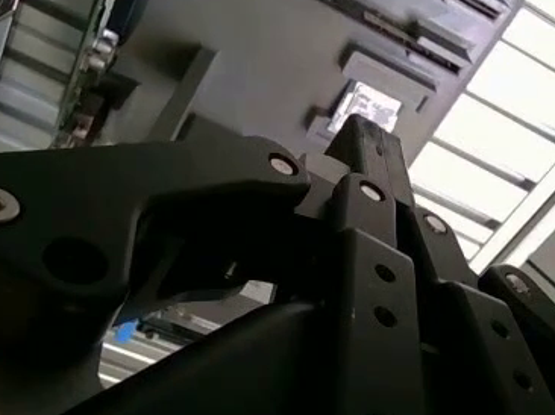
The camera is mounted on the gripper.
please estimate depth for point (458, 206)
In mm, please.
412 mm
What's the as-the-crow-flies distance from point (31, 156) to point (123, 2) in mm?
206 mm
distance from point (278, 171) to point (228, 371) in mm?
45 mm
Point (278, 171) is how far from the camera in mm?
109 mm
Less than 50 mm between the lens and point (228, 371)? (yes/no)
No
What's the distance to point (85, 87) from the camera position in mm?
305 mm
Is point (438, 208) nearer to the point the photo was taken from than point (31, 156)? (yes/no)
No
